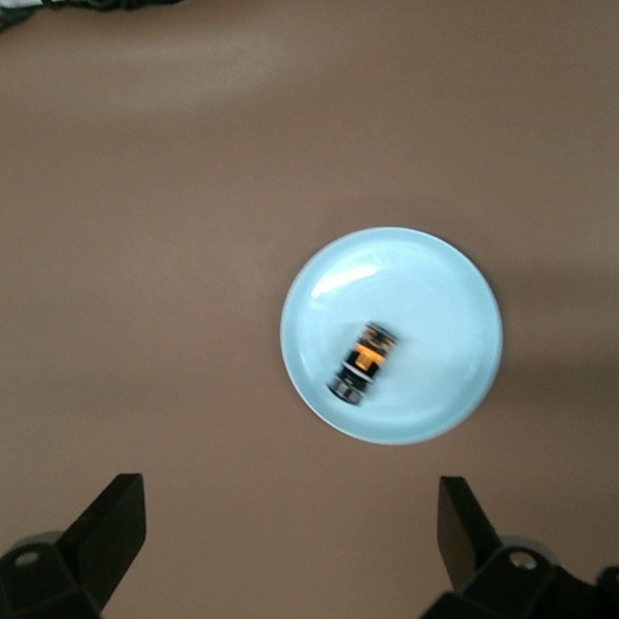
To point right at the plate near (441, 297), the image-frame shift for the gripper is up.
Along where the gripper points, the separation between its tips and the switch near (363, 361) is 9.9 inches.
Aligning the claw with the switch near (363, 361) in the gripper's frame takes 1.7 inches right and 0.1 inches up.
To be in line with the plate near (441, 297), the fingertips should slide 4.4 inches right.
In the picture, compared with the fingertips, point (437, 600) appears lower.
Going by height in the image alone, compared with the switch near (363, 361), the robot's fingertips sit lower.
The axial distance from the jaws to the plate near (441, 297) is 10.6 inches.
